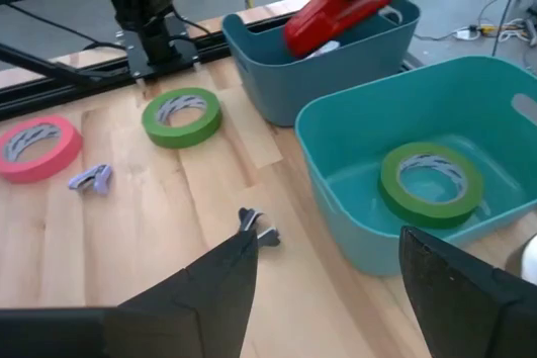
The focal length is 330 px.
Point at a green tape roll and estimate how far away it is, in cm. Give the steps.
Pixel: (430, 213)
Opposite edges: (380, 178), (482, 192)
Apparent size = √((482 - 380)² + (192 - 178)²) = 103 px
Real size ≈ 11.7 cm
Depth = focal length × real size / apparent size = 330 × 11.7 / 103 = 37.5 cm
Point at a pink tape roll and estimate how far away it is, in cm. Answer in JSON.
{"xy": [51, 126], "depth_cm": 51.3}
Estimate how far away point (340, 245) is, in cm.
34.8
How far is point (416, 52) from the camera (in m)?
2.186
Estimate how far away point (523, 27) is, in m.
2.257
